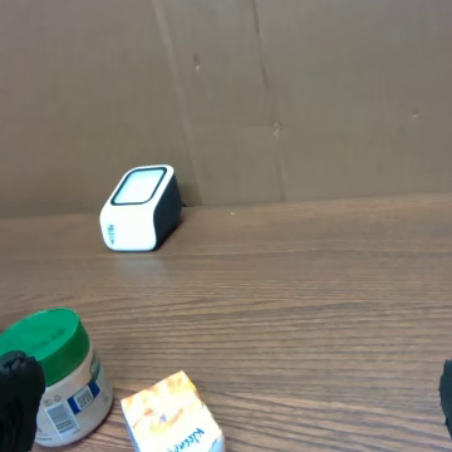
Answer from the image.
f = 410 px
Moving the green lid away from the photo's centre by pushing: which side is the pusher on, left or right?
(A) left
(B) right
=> B
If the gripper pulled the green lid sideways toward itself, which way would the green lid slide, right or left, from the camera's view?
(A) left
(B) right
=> B
